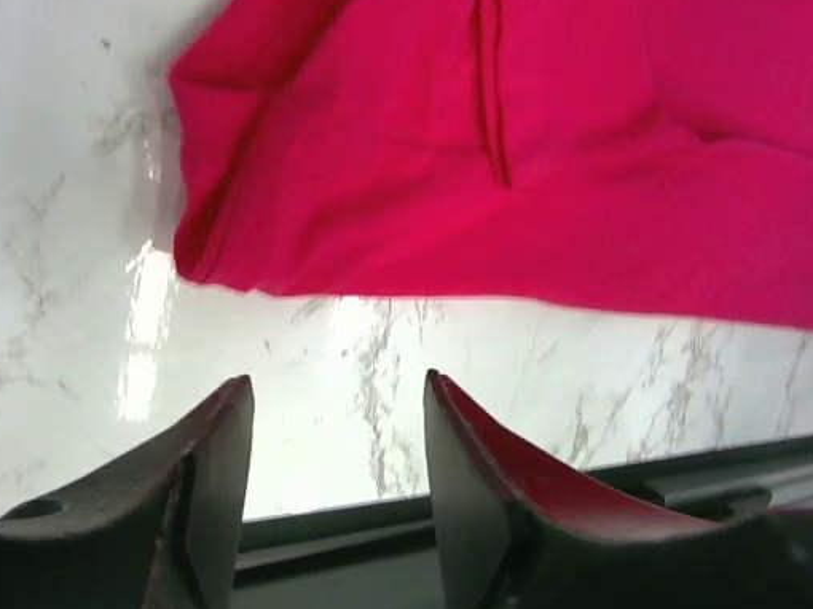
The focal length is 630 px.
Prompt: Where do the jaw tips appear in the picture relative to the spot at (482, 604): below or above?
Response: Above.

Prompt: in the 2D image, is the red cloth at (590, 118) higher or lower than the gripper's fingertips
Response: Higher.

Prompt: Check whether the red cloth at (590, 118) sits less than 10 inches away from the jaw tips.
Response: Yes.

